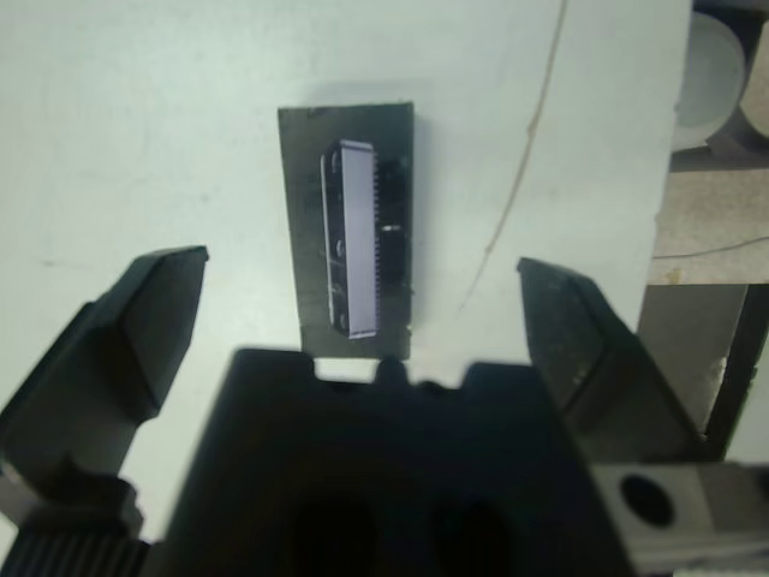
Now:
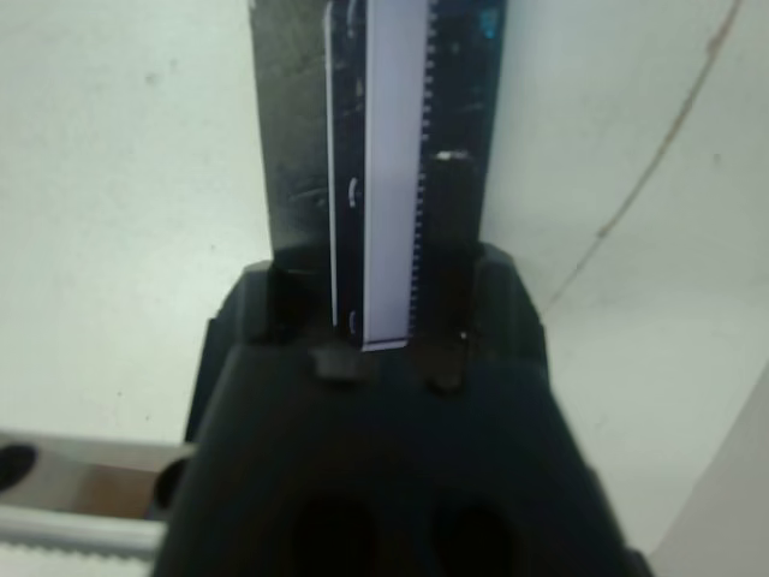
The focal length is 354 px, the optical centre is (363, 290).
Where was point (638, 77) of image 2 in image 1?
[486, 156]
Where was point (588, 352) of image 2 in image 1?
[502, 326]
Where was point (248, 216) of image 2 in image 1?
[269, 268]
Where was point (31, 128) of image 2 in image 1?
[134, 232]
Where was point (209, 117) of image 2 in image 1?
[240, 214]
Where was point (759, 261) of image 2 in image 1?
[603, 251]
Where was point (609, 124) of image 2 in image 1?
[475, 185]
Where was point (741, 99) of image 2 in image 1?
[559, 155]
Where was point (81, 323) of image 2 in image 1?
hidden
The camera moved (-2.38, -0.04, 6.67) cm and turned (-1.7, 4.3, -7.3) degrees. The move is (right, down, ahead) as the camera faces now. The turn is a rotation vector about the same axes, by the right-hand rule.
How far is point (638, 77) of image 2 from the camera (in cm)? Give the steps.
Same point in image 1: (486, 156)
Lens distortion: small
With the camera's turn undone = (486, 156) rotated by (1.7, -4.3, 7.3) degrees = (474, 162)
Parallax in x = 474 − 638 = -164 px
Pixels from centre = 474 − 363 = 111 px
Depth = (focal length × move right − pixels from centre × move ahead) ÷ parallax = (354 × (-2.38) − 111 × 6.67) ÷ (-164) = (-842.52 − 740.37) ÷ (-164) = -1582.89 ÷ (-164) = 9.7 cm
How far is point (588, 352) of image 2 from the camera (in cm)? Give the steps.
Same point in image 1: (502, 326)
Lens distortion: small
With the camera's turn undone = (502, 326) rotated by (1.7, -4.3, 7.3) degrees = (467, 330)
Parallax in x = 467 − 588 = -121 px
Pixels from centre = 467 − 363 = 104 px
Depth = (focal length × move right − pixels from centre × move ahead) ÷ parallax = (354 × (-2.38) − 104 × 6.67) ÷ (-121) = (-842.52 − 693.68) ÷ (-121) = -1536.2 ÷ (-121) = 12.7 cm
